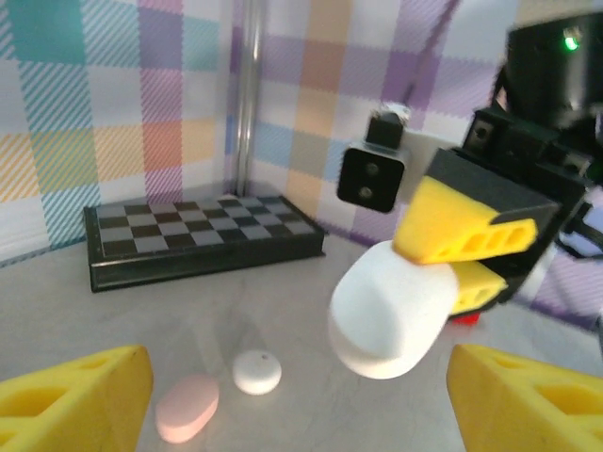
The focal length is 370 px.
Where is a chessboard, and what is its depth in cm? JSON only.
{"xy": [141, 244], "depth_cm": 50.8}
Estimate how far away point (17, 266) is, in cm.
49.4
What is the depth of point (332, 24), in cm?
68.5
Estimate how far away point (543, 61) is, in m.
0.215
